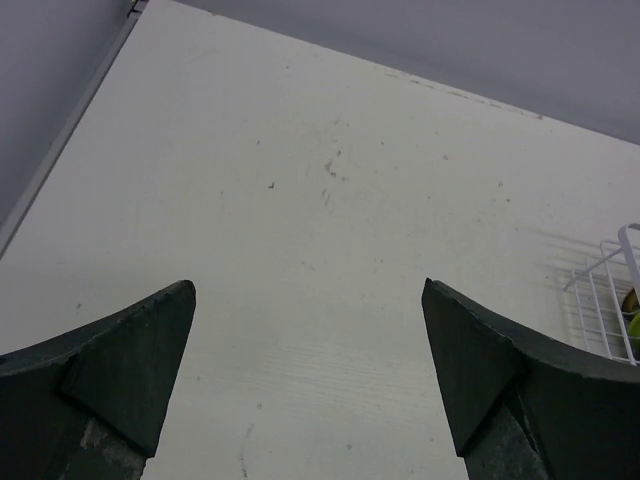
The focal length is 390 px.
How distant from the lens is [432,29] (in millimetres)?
599

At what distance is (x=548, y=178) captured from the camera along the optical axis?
0.60m

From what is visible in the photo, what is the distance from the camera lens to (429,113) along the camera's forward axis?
600 millimetres

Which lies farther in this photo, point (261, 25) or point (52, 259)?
point (261, 25)

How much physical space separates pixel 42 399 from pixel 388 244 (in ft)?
1.39

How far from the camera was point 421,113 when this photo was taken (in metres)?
0.59

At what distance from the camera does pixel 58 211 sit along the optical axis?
39.3 centimetres

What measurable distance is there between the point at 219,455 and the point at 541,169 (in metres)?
0.59

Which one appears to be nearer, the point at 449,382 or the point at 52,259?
the point at 449,382

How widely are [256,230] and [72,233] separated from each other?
18.4 cm

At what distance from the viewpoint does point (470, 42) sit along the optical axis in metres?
0.61

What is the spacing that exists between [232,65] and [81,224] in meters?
0.30

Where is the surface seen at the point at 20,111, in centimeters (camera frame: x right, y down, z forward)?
(-32.5, -14.0, 41.0)

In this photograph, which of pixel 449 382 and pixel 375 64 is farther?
pixel 375 64

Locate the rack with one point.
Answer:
(600, 300)

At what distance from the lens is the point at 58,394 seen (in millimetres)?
75

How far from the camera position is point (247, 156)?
481 millimetres

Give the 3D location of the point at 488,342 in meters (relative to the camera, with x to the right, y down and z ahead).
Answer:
(0.037, 0.023, 0.089)
